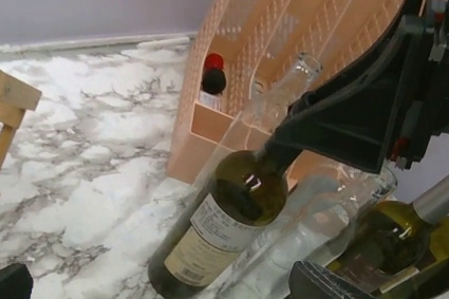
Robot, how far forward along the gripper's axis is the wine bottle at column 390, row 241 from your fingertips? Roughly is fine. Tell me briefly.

Roughly 189 millimetres.

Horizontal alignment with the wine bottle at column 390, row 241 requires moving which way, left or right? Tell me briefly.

I'd say right.

